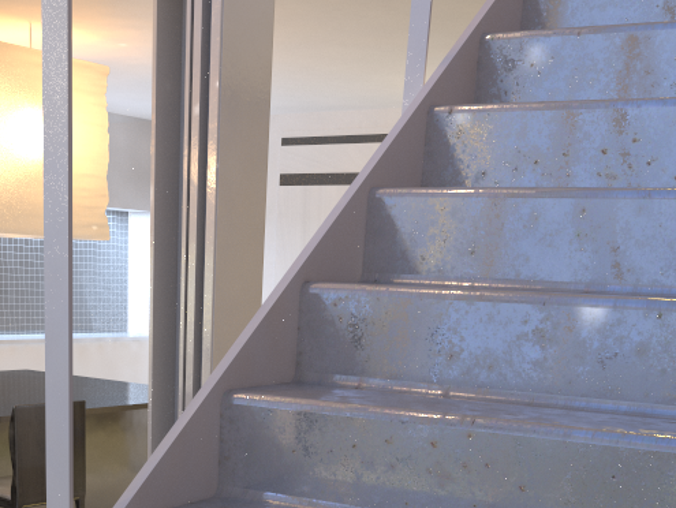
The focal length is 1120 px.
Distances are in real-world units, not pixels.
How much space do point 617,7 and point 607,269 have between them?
1.58 ft

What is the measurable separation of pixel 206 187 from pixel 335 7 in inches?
27.9

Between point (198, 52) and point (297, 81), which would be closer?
point (198, 52)

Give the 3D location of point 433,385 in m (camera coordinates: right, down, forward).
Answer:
(0.08, 0.11, 0.98)

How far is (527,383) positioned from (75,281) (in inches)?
152

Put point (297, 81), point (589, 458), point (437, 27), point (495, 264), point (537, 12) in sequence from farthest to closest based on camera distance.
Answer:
point (297, 81) → point (437, 27) → point (537, 12) → point (495, 264) → point (589, 458)

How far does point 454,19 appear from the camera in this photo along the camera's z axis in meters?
2.82

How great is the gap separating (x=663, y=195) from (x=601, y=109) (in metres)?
0.18

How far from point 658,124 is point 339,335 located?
0.37 meters

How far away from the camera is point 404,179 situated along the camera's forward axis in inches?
48.6

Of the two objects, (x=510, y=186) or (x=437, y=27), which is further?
(x=437, y=27)

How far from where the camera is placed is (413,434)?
2.81ft

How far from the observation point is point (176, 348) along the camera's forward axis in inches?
90.7

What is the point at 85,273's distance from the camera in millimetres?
4670

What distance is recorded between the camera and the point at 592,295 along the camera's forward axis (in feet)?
3.08

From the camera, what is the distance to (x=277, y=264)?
4474 mm

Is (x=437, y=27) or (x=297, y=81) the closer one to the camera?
(x=437, y=27)

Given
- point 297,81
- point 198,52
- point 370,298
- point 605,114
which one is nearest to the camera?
point 370,298

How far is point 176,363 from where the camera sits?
2.30 m

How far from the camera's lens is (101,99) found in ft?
10.4

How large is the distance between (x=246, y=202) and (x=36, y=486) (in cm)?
70

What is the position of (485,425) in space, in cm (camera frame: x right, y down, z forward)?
(11, 12, 83)

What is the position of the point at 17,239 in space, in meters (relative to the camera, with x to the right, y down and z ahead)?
(-1.19, -0.05, 4.38)
